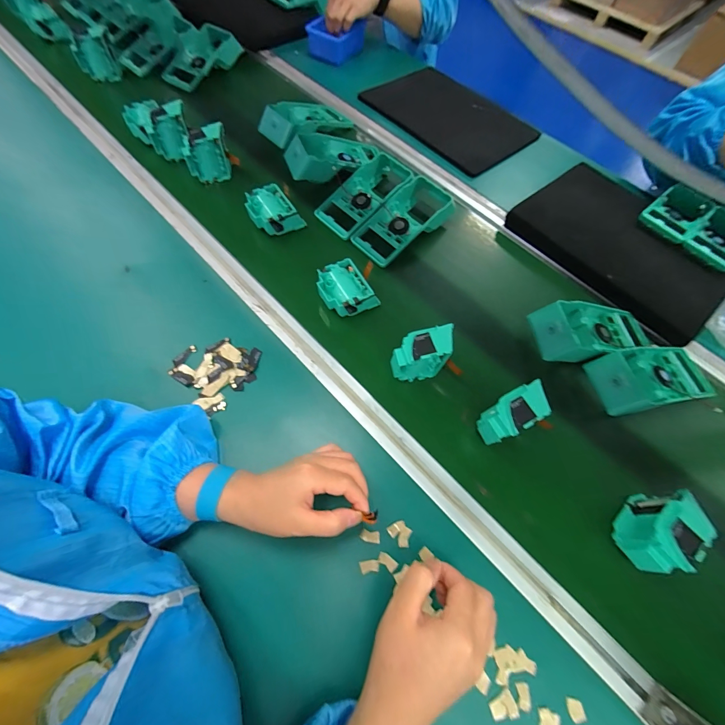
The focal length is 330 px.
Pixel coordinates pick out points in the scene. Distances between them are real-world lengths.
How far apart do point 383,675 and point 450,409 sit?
0.28 m

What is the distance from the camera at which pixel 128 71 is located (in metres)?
0.71

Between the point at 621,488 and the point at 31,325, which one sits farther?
the point at 31,325

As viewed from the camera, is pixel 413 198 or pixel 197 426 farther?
pixel 413 198

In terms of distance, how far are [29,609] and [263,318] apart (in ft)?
1.18

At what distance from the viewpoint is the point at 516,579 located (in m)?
0.36

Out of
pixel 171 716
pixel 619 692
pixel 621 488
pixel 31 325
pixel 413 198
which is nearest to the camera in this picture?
pixel 171 716

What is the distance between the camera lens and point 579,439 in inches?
17.53

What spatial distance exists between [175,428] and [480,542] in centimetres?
35.2

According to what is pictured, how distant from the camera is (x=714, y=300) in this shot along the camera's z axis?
1.740ft

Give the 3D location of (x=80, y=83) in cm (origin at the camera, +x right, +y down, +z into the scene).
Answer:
(-61.7, -61.1, 72.3)

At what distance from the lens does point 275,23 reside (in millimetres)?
870

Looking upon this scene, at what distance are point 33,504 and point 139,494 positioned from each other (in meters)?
0.07

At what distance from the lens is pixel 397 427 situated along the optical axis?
423mm

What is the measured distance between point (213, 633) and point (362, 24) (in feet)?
3.88

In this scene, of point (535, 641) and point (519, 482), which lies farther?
point (519, 482)

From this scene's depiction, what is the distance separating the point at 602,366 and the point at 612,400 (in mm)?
47

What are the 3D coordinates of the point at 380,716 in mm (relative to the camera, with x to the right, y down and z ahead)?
(13, 256, 239)

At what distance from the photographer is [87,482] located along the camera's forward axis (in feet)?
1.00

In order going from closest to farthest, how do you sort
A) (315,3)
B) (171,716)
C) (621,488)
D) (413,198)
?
(171,716)
(621,488)
(413,198)
(315,3)

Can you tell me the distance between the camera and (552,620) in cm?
34.5

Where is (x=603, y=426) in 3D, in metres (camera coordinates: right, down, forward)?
(0.331, 0.087, 0.453)

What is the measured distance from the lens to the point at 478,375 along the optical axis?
0.48m
